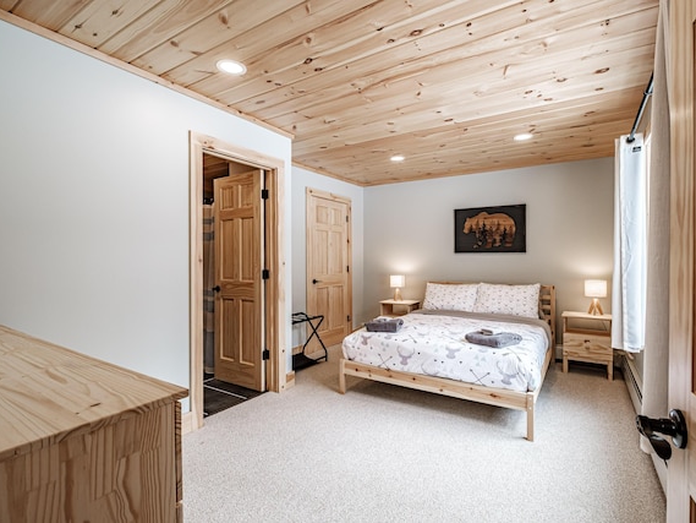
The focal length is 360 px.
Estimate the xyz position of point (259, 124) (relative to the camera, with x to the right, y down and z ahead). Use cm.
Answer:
(-77, -121, 320)

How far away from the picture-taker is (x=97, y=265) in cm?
219

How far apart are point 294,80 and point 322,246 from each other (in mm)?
2810

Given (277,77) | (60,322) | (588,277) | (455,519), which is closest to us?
(455,519)

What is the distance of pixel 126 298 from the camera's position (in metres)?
2.32

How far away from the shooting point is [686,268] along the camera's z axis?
2.25 ft

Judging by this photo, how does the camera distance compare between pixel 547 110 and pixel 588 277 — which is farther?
pixel 588 277

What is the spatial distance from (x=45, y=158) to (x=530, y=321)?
164 inches

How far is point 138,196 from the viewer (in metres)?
2.38

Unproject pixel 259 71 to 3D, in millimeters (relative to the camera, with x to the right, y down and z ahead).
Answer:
(-566, -1232, 2360)

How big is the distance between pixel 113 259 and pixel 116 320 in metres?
0.38

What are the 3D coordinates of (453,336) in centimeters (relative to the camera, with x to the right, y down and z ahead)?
(93, 66, 312)

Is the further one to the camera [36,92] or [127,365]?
[127,365]

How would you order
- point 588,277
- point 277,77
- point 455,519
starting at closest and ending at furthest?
1. point 455,519
2. point 277,77
3. point 588,277

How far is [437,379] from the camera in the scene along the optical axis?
2.86 m

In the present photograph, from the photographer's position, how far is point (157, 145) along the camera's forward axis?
2.48 metres

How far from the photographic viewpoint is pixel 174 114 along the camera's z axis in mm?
2585

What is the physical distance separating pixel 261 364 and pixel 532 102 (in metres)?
3.24

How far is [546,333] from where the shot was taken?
11.6 ft

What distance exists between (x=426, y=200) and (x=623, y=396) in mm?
3321

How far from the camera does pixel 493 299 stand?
427cm

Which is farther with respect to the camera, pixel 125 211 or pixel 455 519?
pixel 125 211

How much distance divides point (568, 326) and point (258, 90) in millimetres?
4132
